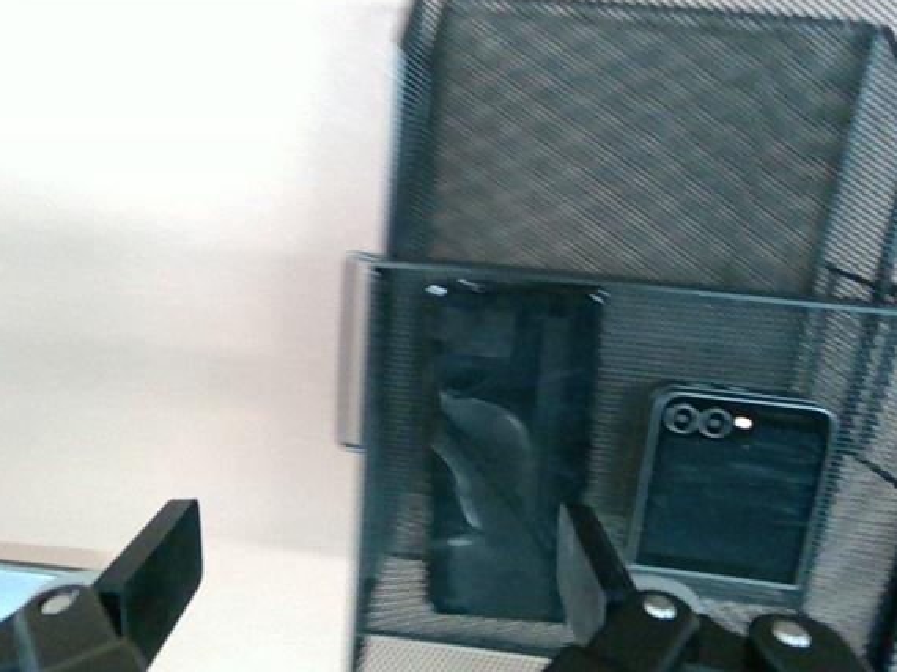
What gripper opening do I need for the black phone at (x=730, y=483)? Roughly is fine. Reply in plain English. About 3 inches across.
What depth does the camera see the black phone at (x=730, y=483) at? Roughly is fine. Reply in plain English. Looks like 10 inches.
